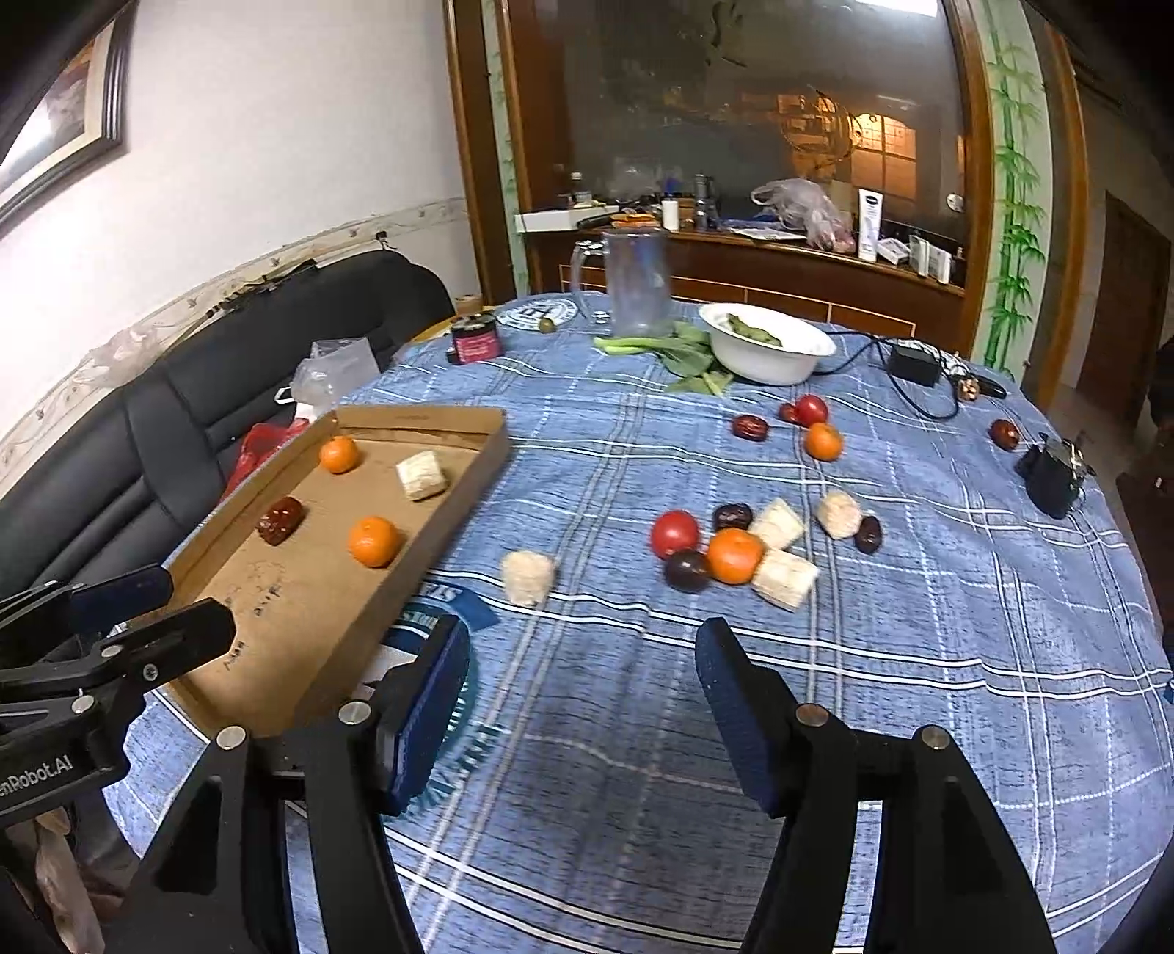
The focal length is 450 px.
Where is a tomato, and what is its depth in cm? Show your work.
Location: (676, 533)
Edge pixels: (649, 542), (698, 524)
Apparent span = √((698 - 649)² + (542 - 524)²) = 52 px
Actual span ≈ 3.1 cm
Distance = focal length · actual span / apparent span = 450 · 3.1 / 52 = 26.8 cm
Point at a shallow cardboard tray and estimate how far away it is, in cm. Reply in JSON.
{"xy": [308, 624], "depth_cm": 23.9}
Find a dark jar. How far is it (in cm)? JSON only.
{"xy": [474, 338], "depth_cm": 50.1}
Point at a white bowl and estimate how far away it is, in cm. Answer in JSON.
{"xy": [778, 359], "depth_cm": 38.5}
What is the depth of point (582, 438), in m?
0.374
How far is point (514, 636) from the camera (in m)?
0.233
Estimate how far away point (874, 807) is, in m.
0.134
